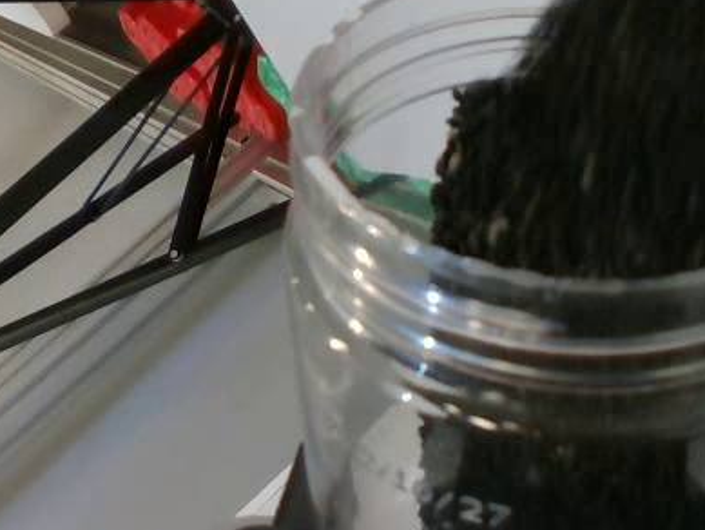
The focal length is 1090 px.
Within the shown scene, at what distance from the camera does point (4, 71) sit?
174.4cm

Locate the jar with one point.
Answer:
(550, 409)

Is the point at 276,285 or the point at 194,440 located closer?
the point at 194,440

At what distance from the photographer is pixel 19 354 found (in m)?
0.989

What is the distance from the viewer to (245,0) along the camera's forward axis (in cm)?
65.5

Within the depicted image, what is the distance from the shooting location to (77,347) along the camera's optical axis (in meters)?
0.987

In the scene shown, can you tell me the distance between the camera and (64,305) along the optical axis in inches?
27.62

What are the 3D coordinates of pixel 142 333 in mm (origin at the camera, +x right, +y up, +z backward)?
(-195, -63, -1007)

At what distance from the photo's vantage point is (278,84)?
88.8cm

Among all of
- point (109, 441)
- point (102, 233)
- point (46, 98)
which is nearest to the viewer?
point (109, 441)

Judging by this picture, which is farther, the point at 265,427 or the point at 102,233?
the point at 102,233

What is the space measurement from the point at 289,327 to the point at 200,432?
0.391 ft

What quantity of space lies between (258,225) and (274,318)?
25.4 cm

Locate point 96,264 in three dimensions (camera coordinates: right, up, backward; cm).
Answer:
(-25.5, 0.1, -108.0)

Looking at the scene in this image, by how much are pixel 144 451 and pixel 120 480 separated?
0.031m

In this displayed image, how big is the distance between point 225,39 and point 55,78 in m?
0.804

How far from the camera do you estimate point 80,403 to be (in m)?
0.984

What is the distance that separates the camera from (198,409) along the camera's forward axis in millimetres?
919
